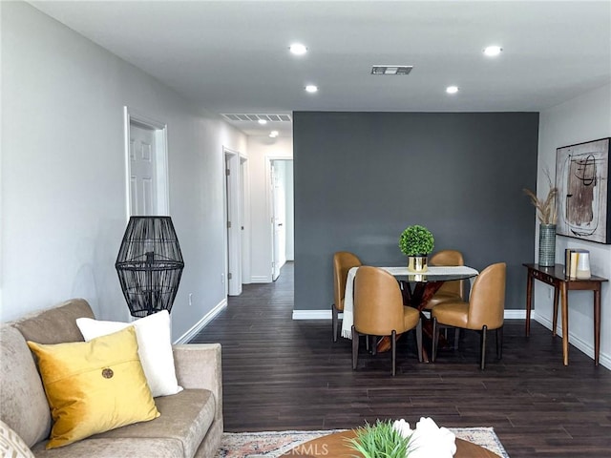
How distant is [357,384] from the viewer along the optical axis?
11.9 ft

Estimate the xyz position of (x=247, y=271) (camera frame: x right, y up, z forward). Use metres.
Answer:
(-0.98, -0.72, 7.97)

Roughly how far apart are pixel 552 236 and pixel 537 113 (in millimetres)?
1596

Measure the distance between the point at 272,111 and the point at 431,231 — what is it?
7.56 ft

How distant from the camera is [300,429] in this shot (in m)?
2.91

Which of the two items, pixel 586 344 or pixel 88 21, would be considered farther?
pixel 586 344

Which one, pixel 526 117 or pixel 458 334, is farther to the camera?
pixel 526 117

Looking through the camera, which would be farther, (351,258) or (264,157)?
(264,157)

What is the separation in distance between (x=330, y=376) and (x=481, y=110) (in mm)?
3435

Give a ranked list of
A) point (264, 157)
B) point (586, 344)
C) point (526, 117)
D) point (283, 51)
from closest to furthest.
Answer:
point (283, 51)
point (586, 344)
point (526, 117)
point (264, 157)

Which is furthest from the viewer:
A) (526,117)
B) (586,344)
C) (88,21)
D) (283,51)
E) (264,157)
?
(264,157)

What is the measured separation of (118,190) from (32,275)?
1014 mm

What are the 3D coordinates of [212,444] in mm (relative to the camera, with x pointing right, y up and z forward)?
(-457, -1057, 2316)

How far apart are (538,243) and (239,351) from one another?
11.0ft

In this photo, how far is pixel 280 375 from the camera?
12.5 feet

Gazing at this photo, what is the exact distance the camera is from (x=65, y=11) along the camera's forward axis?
2408mm

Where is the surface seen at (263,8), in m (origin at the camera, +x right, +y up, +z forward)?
(-0.21, 1.09, 2.34)

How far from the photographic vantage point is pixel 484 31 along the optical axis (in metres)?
2.68

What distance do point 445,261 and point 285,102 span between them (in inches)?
93.1

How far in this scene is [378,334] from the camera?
3.84 m

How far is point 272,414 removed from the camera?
3135 mm

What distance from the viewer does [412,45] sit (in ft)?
9.62

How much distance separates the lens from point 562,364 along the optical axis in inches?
158
